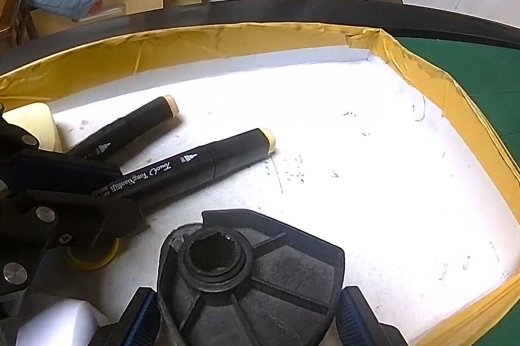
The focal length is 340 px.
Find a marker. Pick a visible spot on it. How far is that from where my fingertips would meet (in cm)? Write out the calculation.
Where the fingertips would meet: pixel (245, 301), depth ≈ 12.9 cm
Marker: pixel (166, 179), depth ≈ 13.3 cm
Ahead = object depth − fingertip depth = 13.3 − 12.9 = 0.4 cm
Right of the fingertips ≈ -3.2 cm
Down from the fingertips ≈ -4.8 cm
Total distance = √(ahead² + right² + down²) = √(0.4² + (-3.2)² + (-4.8)²) = 5.8 cm
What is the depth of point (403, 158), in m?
0.170
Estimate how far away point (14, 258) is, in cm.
8.5
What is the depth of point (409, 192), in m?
0.161
